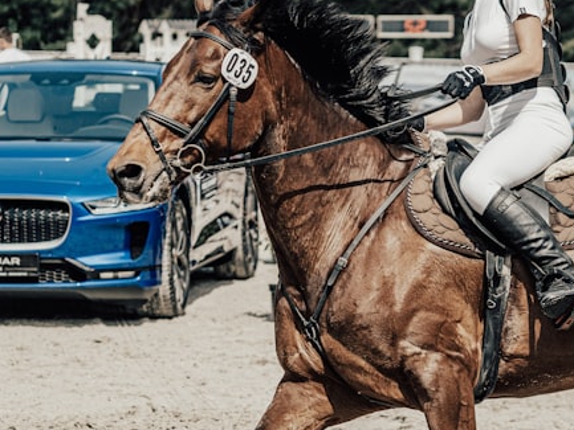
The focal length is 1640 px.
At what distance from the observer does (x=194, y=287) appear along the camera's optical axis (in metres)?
14.4

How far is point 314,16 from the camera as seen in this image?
5716 mm

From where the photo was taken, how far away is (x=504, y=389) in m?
5.86

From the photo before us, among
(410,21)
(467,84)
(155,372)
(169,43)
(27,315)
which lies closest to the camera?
(467,84)

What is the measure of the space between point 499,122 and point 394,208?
506 millimetres

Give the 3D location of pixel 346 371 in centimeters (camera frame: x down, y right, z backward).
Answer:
(53, 20, -555)

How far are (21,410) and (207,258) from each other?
4797 millimetres

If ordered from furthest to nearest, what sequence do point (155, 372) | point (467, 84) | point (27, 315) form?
point (27, 315)
point (155, 372)
point (467, 84)

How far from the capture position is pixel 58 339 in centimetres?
1141

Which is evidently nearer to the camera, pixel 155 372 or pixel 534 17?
pixel 534 17

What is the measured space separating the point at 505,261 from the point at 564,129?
1.77ft

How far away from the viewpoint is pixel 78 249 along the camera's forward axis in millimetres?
11511

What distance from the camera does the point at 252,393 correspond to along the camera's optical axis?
9.64 m

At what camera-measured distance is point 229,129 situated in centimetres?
554

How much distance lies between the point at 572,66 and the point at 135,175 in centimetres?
3042

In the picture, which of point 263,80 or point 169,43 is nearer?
point 263,80

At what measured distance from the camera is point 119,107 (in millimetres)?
12904

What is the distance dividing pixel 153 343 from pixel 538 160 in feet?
19.5

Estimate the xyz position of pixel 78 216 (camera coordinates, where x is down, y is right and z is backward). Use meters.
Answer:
(0.01, -1.46, -11.48)

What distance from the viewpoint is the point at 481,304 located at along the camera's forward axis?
5673 mm

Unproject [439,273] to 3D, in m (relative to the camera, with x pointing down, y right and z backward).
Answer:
(0.20, 0.52, -5.62)

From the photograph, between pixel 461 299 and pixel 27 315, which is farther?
pixel 27 315

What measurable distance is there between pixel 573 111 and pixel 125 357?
23839 mm
